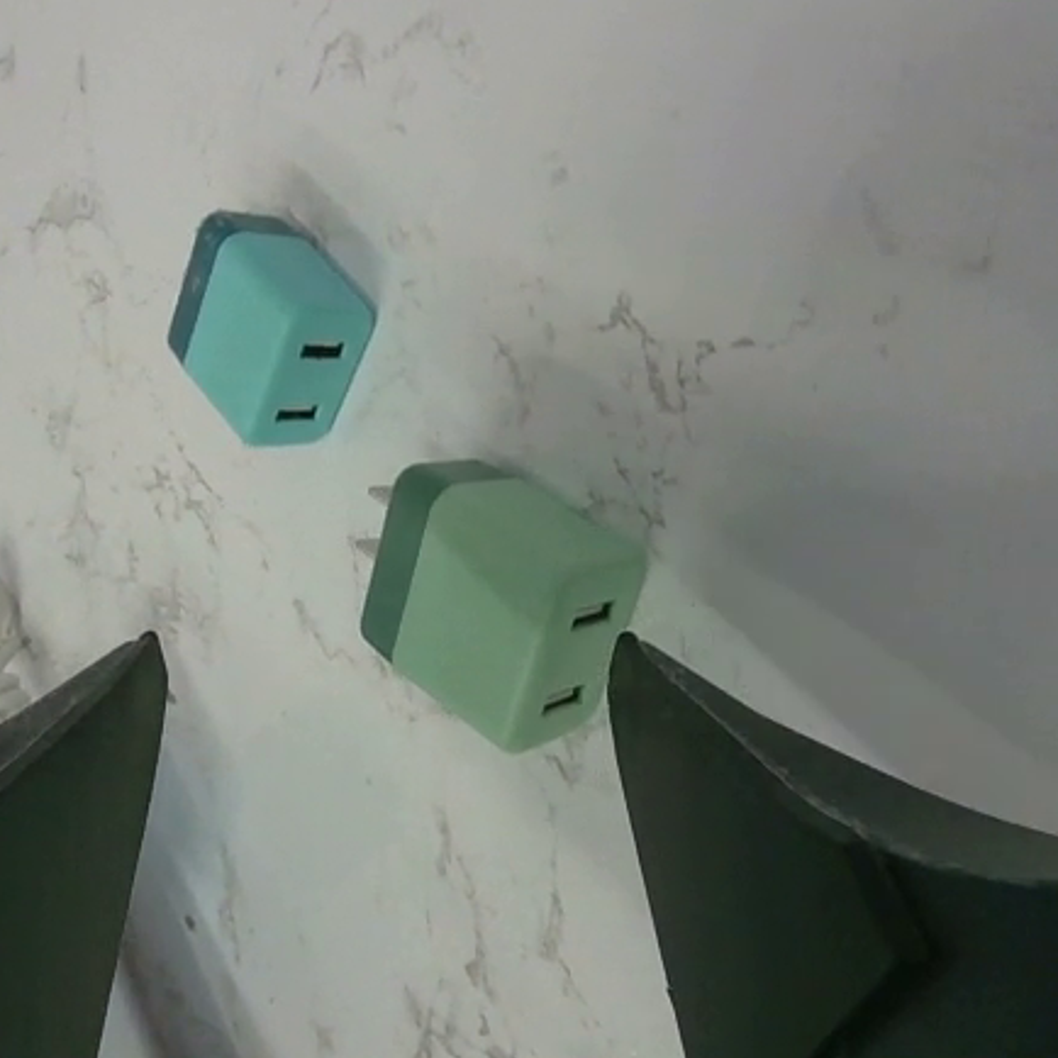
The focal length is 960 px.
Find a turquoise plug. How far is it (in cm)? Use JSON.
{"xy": [274, 327], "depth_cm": 21.3}
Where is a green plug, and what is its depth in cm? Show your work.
Location: (500, 603)
Endpoints: (455, 712), (536, 482)
Span in the image = √((536 − 455)² + (712 − 482)²) = 244 px
Physical span ≈ 4.6 cm
Depth = focal length × physical span ÷ span in the image = 960 × 4.6 ÷ 244 = 18.1 cm
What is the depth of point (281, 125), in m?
0.246
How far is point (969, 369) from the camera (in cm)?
13.0
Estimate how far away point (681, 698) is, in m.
0.114
